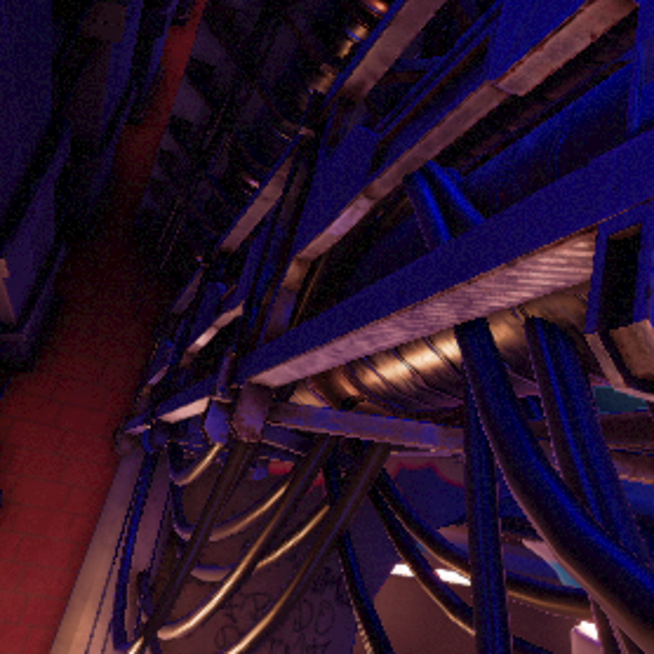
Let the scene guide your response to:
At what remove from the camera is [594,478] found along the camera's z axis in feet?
8.55

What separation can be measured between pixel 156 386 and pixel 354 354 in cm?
1178

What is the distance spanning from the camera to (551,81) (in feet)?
12.7

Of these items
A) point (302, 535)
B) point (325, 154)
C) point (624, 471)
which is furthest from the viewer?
point (302, 535)

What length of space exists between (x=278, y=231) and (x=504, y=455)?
4.39 m

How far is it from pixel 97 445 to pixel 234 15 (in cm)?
1154

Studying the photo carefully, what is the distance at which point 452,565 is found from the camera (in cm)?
480

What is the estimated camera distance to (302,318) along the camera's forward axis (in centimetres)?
554

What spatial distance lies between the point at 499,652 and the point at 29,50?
518 cm

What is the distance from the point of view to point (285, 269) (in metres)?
5.23

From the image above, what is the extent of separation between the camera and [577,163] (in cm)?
272

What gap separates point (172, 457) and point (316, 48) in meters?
5.38

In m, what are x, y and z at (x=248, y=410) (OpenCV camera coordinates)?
(-0.44, 0.47, 5.07)

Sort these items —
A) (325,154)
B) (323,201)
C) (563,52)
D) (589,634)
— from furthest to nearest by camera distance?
(589,634) > (325,154) > (323,201) > (563,52)

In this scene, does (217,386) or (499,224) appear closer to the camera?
(499,224)

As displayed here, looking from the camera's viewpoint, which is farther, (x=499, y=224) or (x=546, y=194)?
(x=499, y=224)

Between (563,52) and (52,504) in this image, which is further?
(52,504)

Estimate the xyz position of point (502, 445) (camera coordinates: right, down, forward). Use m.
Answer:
(0.50, 0.32, 2.14)

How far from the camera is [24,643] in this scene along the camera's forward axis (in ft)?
56.2

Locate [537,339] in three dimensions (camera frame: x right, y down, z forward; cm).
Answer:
(91, 5, 316)

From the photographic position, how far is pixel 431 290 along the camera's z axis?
7.91 feet

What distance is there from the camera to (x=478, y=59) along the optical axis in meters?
3.11

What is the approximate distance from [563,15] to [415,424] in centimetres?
288
